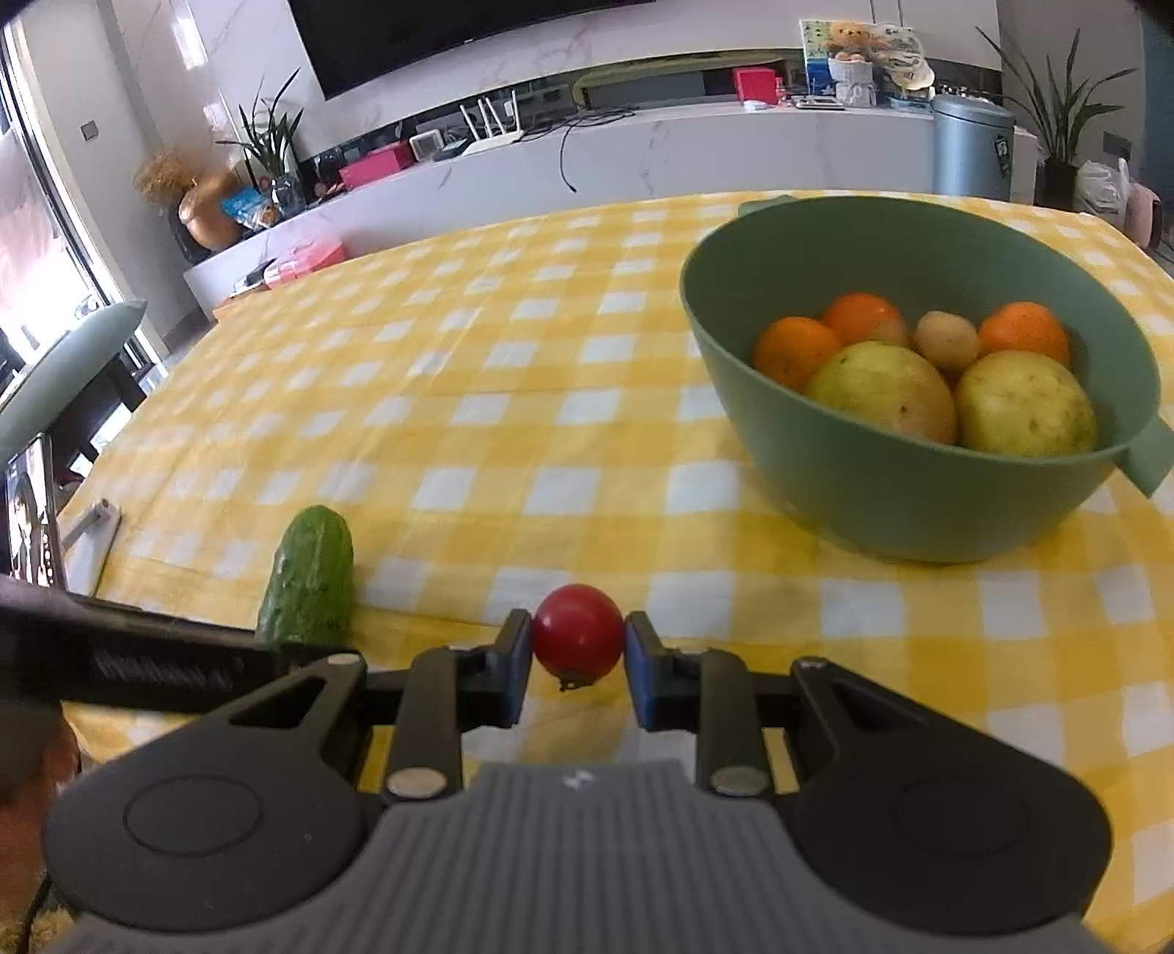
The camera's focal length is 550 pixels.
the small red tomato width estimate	24mm
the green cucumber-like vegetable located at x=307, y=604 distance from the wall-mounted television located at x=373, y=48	2026mm
